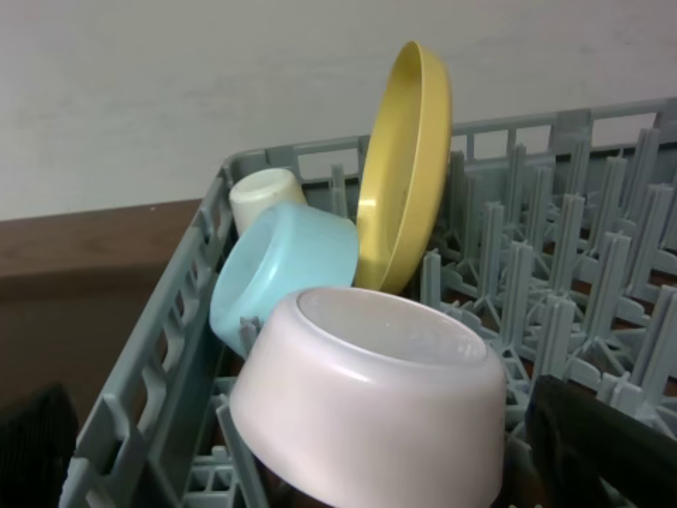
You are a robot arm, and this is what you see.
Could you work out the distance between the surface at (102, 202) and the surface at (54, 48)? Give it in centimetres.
20.7 centimetres.
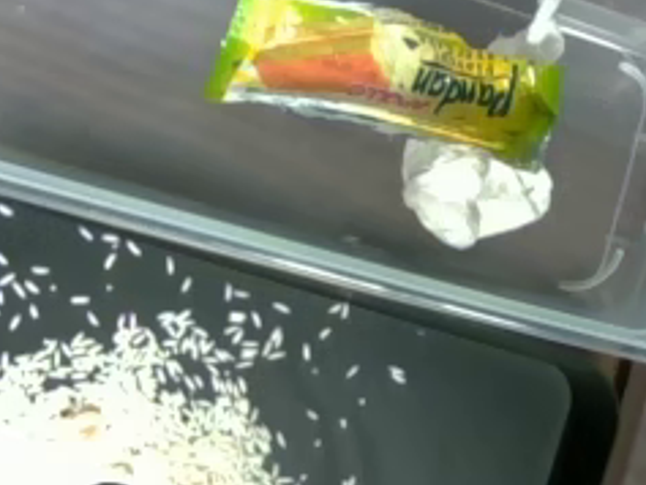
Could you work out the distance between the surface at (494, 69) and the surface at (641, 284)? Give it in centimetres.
10.6 centimetres.
